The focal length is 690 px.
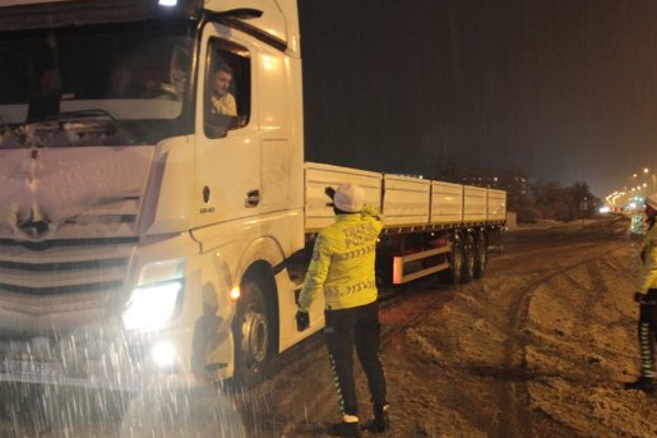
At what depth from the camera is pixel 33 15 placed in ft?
17.9

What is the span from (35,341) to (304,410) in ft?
6.97

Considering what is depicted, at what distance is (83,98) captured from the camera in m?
5.28

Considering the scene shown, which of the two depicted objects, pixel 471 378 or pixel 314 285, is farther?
pixel 471 378

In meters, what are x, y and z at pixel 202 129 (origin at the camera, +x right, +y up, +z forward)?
(-0.93, 0.66, 5.20)

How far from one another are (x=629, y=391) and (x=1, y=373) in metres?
5.16

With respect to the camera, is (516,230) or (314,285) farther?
(516,230)

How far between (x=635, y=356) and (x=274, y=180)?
448 centimetres

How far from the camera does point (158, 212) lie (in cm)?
485

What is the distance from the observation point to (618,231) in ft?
142

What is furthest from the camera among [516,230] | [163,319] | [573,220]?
[573,220]

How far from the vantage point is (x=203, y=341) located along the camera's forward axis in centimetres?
509

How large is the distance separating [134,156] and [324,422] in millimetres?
2463

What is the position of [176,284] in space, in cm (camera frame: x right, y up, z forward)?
(-105, -45, 486)

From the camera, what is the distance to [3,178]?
5.06 meters

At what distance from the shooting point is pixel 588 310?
35.5 ft

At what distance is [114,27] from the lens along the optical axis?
5.35m

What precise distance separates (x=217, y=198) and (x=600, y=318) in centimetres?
699

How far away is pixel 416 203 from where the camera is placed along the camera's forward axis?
449 inches

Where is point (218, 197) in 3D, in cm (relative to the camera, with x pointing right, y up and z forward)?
(-84, 17, 539)

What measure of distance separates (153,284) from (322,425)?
1692mm

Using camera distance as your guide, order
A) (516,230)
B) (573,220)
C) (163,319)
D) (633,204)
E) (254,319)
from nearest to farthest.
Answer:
(163,319)
(254,319)
(633,204)
(516,230)
(573,220)

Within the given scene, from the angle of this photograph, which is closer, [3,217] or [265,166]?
[3,217]
